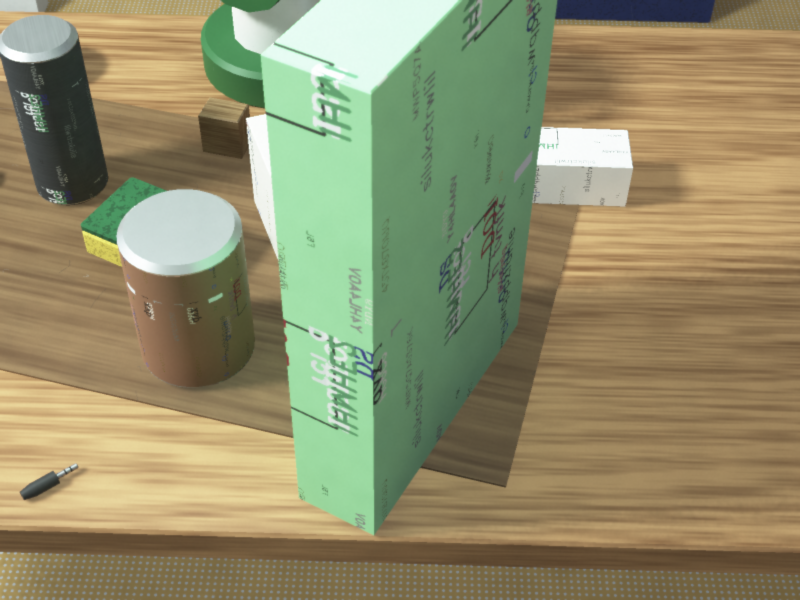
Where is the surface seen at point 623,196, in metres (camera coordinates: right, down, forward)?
(0.165, -0.076, 0.888)

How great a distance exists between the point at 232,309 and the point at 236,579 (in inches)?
28.54

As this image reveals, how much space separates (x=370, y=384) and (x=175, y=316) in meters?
0.172

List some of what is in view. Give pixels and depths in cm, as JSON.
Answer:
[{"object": "box", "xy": [398, 224], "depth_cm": 54.7}]

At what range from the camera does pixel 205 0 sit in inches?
86.71

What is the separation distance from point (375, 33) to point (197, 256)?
243 millimetres

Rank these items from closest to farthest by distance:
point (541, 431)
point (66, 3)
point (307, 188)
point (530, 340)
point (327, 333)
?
point (307, 188), point (327, 333), point (541, 431), point (530, 340), point (66, 3)

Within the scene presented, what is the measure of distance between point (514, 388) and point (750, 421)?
149 mm

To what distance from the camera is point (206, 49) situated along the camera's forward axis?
3.197 ft

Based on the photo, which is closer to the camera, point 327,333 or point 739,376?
point 327,333

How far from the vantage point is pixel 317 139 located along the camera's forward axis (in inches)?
19.76

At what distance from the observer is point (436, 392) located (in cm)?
70.2

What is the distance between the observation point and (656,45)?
1042 mm

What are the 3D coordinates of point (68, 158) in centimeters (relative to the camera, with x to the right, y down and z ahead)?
(-23.5, -10.0, 85.5)

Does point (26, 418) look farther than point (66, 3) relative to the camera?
No

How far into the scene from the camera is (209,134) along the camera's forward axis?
918 millimetres

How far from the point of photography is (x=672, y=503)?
0.718 m

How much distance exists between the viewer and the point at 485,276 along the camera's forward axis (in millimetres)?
702
